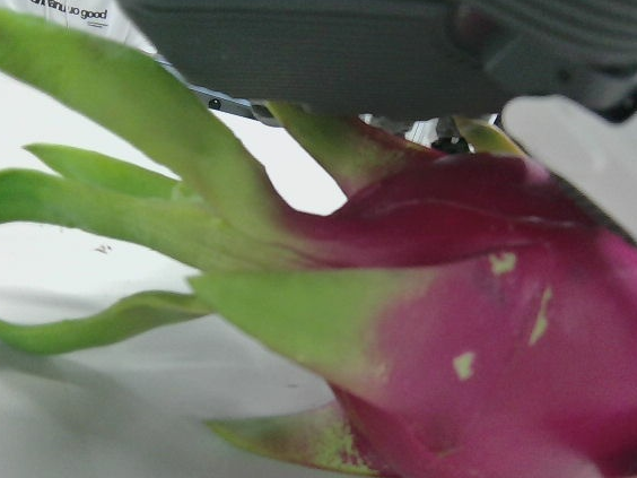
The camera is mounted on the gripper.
nearer item, the point at (290, 434) vs the point at (626, 346) ... point at (626, 346)
the point at (175, 85) camera distance (millimetres) ... 96
distance from camera to the point at (374, 469) (millimetres) ... 149
the point at (578, 441) range from camera (millimetres) ... 87
